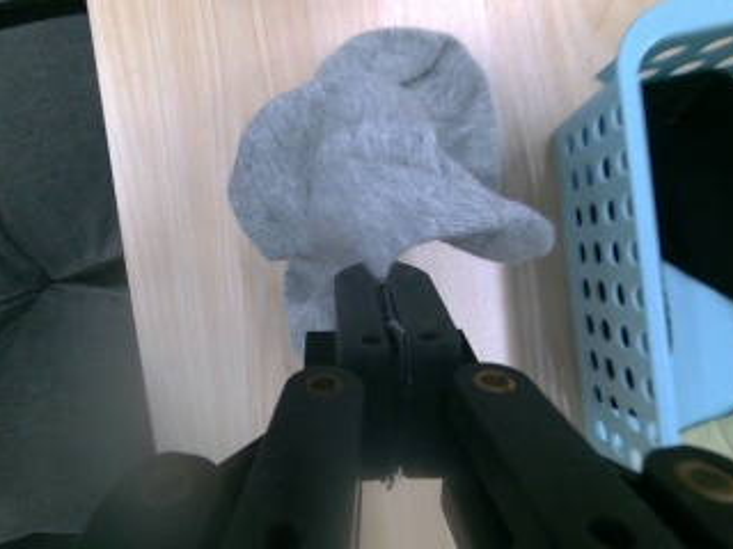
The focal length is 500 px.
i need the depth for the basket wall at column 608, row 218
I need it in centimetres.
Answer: 18.2
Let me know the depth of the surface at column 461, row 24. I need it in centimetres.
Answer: 23.2
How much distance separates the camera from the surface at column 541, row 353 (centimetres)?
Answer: 23.6
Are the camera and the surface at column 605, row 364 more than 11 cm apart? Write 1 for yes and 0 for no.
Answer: 1
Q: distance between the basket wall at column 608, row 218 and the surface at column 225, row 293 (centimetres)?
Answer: 16.6
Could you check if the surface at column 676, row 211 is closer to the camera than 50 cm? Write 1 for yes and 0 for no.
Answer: 1
